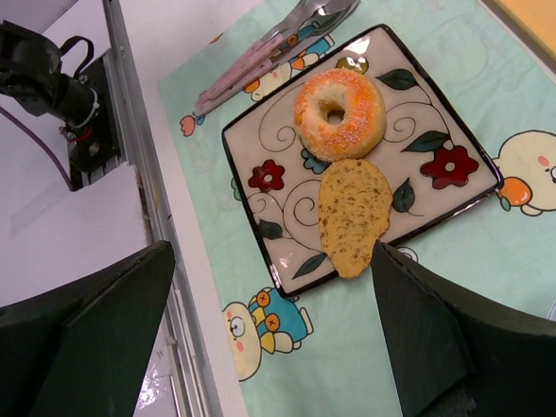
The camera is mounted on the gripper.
pixel of the toasted bread slice:
(354, 215)
mint placemat position in the image:
(344, 356)
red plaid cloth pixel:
red plaid cloth not found
camera-nearest of the spot at (262, 88) and the sugared donut:
sugared donut
